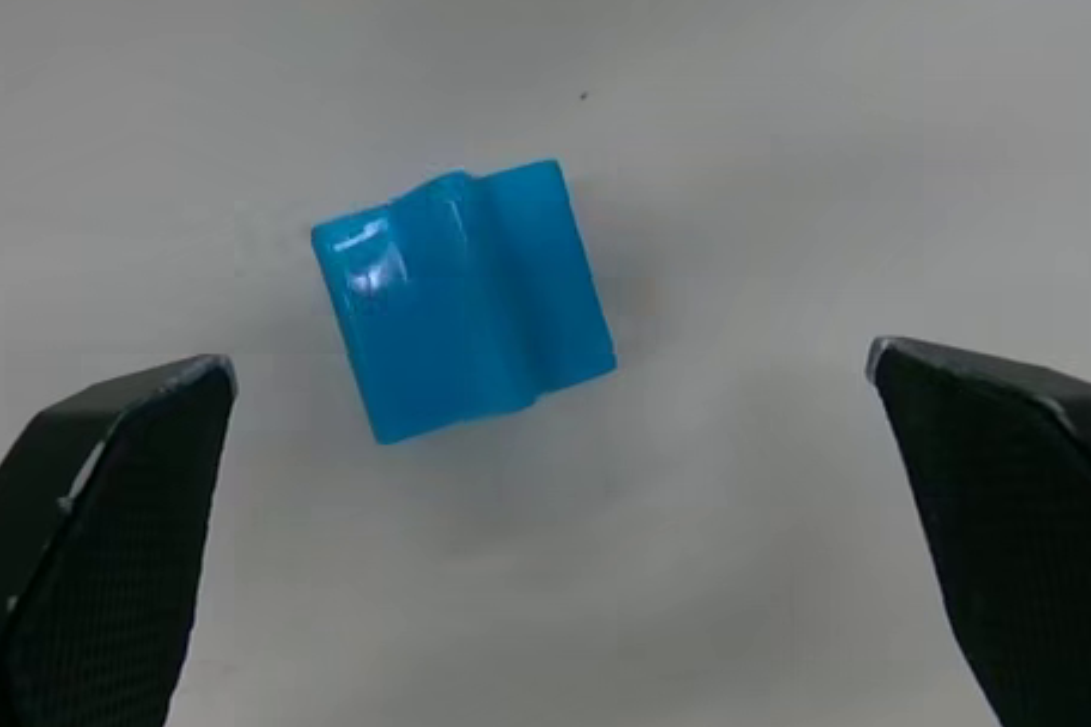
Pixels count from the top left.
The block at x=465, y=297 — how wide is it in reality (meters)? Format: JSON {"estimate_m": 0.032}
